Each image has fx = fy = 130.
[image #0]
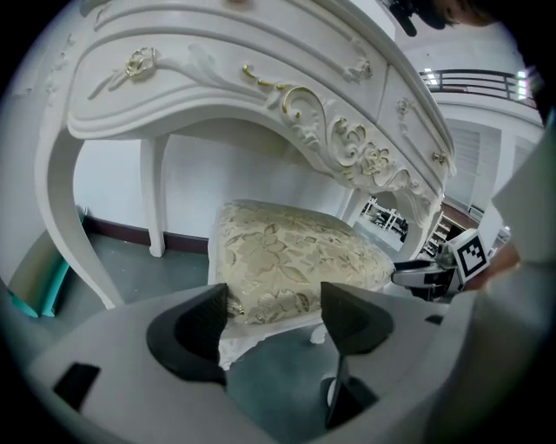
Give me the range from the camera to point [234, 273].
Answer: ~95mm
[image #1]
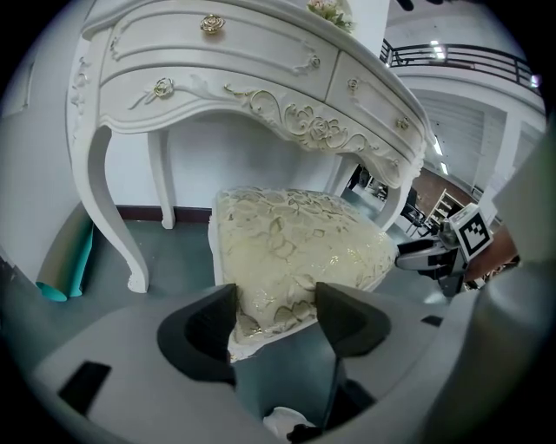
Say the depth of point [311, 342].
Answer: ~416mm
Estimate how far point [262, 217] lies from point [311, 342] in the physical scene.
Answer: ~599mm
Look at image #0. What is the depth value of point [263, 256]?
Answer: ~107mm
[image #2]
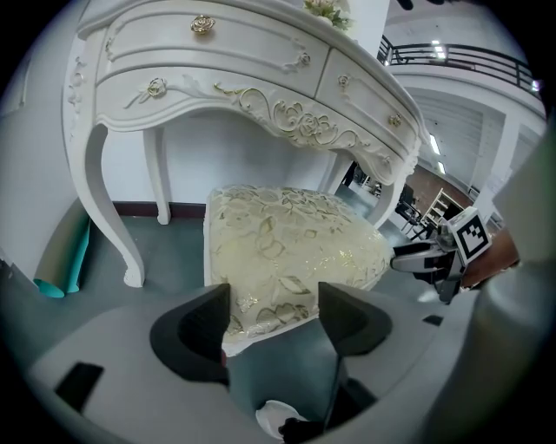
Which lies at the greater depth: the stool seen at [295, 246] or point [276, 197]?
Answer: point [276, 197]
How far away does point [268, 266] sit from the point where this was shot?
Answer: ~100mm
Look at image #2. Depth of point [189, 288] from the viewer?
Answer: ~462mm
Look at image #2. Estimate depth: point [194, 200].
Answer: ~648mm
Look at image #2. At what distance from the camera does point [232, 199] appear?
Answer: ~140mm
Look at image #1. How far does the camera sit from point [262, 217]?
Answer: ~131mm
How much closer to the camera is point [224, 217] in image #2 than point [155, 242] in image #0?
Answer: 338mm
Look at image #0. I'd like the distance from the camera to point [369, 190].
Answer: ~166mm
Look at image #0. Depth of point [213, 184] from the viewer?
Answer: ~480mm
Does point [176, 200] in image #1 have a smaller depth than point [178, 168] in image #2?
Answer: no
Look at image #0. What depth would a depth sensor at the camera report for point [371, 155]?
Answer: ~130mm
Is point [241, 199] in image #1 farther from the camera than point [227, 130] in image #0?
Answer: no
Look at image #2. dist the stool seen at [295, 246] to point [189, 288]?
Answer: ~571mm
